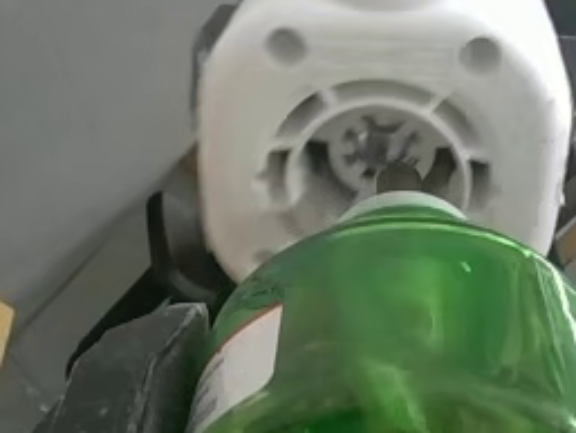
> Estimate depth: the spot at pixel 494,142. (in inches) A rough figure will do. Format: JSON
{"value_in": 5}
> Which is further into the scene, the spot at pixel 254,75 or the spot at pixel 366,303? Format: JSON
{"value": "spot at pixel 254,75"}
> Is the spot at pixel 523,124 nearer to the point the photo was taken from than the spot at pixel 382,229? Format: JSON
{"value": false}
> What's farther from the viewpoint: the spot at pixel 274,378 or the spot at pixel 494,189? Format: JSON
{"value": "spot at pixel 494,189"}
